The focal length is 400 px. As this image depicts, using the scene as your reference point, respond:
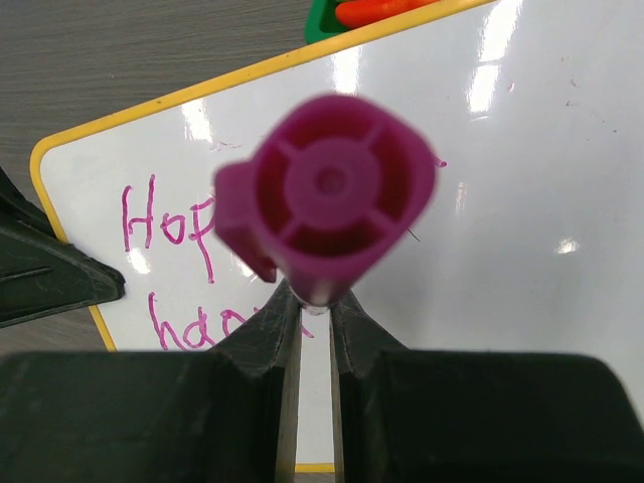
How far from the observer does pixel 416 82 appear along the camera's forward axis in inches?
5.77

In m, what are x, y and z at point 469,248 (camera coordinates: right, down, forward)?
(0.059, 0.003, 0.160)

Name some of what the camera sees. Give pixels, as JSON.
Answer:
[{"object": "pink marker", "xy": [327, 201]}]

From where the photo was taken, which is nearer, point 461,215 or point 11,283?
point 461,215

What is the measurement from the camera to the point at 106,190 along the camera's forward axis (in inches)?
7.67

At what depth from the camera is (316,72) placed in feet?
0.505

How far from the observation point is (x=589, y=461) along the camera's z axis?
3.0 centimetres

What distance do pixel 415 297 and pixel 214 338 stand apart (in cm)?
10.8

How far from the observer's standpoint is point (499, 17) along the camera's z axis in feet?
0.440

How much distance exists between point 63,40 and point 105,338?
1.371 ft

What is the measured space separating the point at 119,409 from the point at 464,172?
14.6 cm

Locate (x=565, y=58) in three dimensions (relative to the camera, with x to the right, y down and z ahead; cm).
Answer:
(8.3, -6.3, 13.4)

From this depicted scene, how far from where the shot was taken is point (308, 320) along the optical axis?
190 mm

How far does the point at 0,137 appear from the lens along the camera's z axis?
1.478 ft

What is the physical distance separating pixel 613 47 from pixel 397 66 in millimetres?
71

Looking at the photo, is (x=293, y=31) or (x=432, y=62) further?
(x=293, y=31)

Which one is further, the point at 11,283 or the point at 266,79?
the point at 11,283

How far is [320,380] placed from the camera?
0.201 metres
